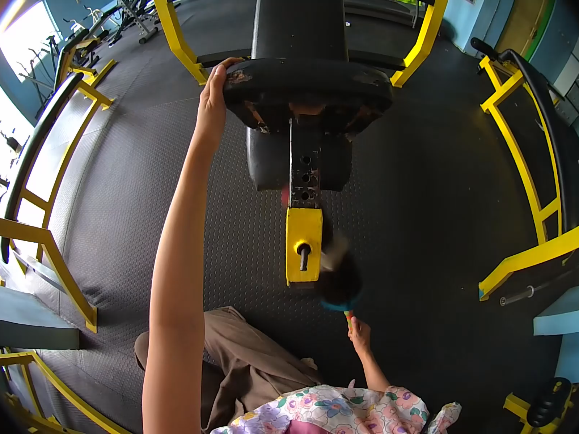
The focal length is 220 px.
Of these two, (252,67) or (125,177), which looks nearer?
(252,67)

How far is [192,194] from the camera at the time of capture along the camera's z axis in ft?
0.759

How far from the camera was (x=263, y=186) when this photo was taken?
0.521 meters

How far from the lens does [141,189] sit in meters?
0.922

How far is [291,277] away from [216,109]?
0.983 feet

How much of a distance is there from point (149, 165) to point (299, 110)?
100.0 cm

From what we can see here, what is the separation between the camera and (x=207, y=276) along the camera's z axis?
765mm

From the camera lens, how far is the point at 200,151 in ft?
0.791

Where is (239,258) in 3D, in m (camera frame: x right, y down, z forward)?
(-0.181, 0.150, 0.790)

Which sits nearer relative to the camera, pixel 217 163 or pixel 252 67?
pixel 252 67

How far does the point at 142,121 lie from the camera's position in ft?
3.718

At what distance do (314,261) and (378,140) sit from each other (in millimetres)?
835

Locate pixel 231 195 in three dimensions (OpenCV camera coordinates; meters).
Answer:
(-0.233, -0.087, 0.878)

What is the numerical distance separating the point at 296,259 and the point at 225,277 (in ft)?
1.551

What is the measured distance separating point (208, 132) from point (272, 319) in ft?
2.177

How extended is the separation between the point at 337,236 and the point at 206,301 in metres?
0.548

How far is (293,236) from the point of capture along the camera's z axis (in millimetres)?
374

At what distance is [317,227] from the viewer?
0.369 meters

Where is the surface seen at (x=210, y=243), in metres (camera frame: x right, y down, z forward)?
(-0.299, 0.101, 0.805)

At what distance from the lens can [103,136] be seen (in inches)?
44.72
